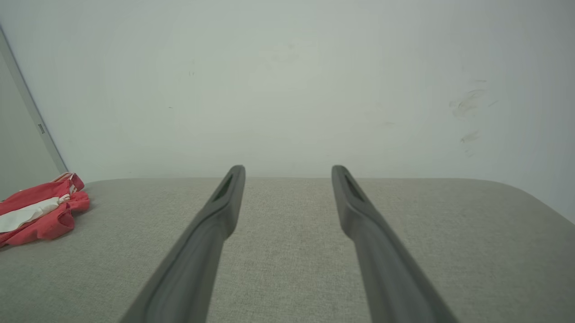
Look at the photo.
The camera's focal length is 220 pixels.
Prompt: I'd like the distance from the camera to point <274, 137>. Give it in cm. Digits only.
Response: 66.2

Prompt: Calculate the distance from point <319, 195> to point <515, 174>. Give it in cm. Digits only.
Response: 59.3

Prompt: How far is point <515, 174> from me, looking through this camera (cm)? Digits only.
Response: 57.1

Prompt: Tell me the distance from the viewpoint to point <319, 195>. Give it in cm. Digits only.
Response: 40.3

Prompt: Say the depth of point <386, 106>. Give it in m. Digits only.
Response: 0.570

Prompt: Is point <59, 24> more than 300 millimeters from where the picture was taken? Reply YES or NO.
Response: YES

